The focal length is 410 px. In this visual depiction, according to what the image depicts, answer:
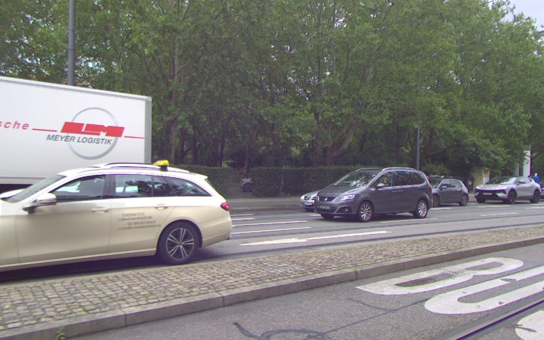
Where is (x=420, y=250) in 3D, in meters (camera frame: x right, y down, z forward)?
(2.49, 1.30, 7.17)

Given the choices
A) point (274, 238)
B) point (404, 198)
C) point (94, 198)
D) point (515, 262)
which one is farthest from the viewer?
point (404, 198)

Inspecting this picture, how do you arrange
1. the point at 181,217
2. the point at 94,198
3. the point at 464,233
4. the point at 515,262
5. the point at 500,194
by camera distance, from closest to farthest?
the point at 94,198 → the point at 181,217 → the point at 515,262 → the point at 464,233 → the point at 500,194

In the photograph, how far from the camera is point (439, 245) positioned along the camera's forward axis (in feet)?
25.3

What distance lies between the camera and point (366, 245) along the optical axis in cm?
749

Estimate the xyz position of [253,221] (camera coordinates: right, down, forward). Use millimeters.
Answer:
(-535, 1405, 11575)

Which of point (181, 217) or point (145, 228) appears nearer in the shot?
point (145, 228)

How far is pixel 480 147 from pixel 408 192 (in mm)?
27568

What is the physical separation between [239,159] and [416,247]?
41370 mm

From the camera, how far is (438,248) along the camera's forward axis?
7.48 metres

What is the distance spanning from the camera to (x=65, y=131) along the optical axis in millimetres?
10385

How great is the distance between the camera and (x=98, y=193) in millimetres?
5665

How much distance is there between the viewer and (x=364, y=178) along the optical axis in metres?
15.0

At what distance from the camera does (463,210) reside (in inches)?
663

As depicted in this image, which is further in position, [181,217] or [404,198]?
[404,198]

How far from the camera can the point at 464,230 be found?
9935 millimetres

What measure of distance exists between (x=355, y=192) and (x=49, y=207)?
948cm

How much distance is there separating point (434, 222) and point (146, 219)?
30.3ft

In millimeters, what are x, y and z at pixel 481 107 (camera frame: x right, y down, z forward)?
(19889, -5779, 40838)

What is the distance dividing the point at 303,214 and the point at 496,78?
1607 inches

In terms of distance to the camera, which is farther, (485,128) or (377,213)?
(485,128)

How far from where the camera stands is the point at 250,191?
76.7ft

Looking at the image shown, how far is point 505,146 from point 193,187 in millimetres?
42041
